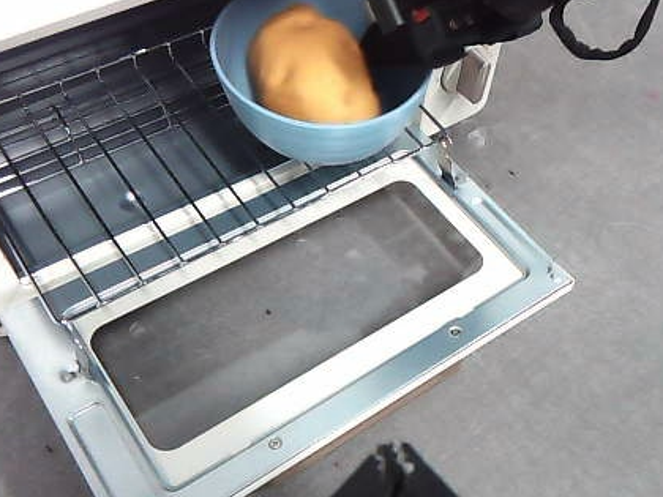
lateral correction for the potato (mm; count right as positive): -45
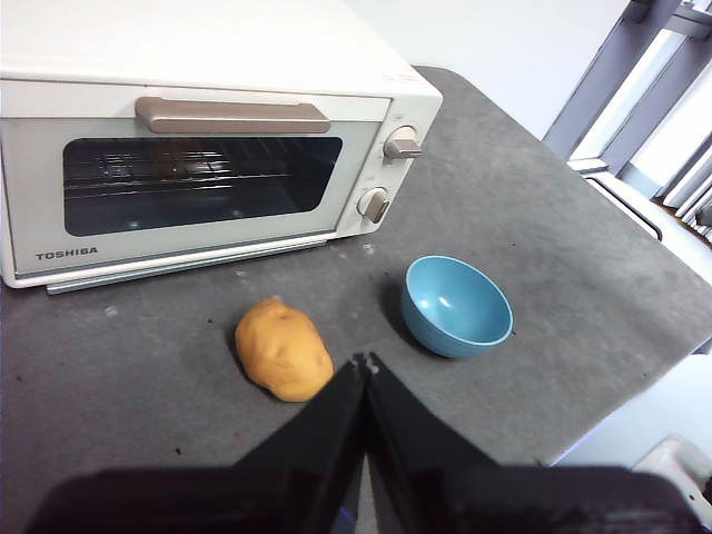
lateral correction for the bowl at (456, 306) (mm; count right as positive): 101
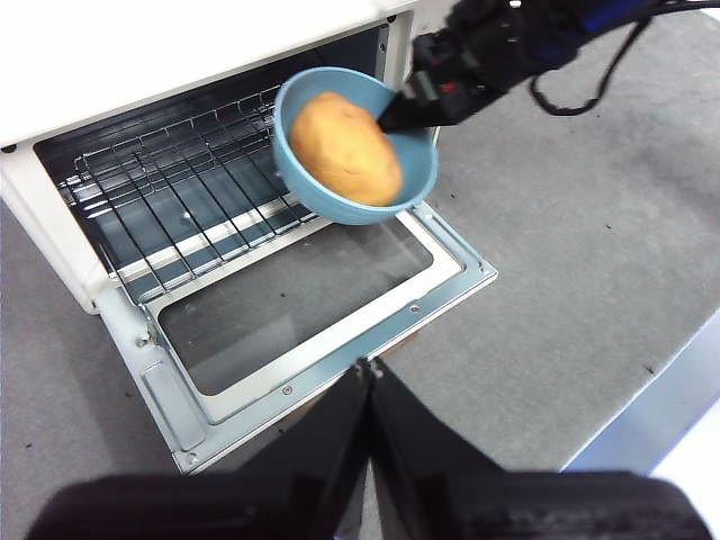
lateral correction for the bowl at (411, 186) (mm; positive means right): 34
